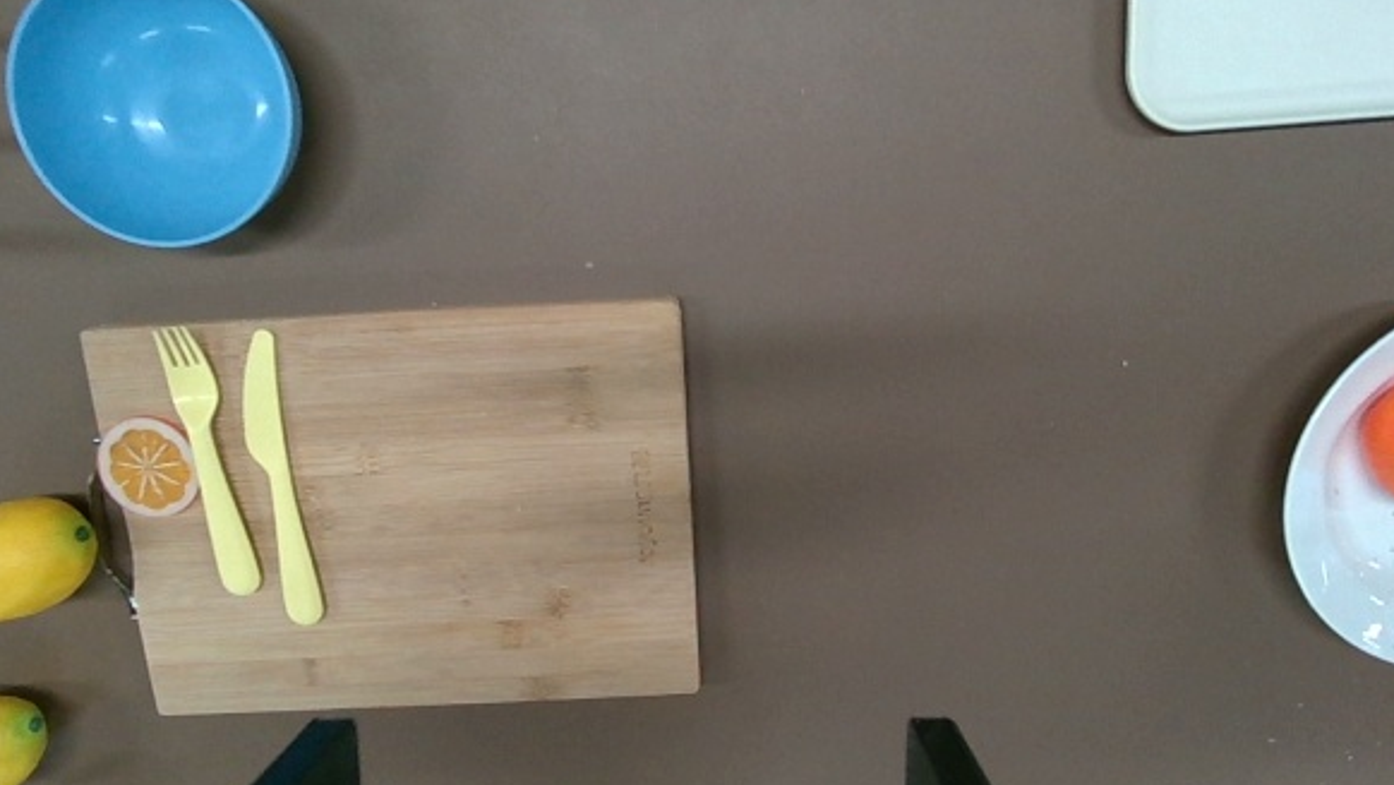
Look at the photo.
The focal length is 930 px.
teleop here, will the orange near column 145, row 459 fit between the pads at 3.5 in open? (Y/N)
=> Y
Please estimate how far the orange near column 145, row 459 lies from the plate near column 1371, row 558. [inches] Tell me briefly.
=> Best guess: 28.1 in.
